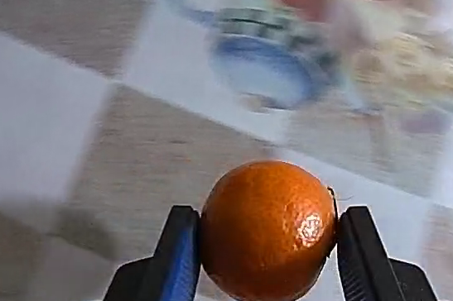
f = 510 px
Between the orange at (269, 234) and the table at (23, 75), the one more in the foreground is the orange.
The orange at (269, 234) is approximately 32 millimeters in width.
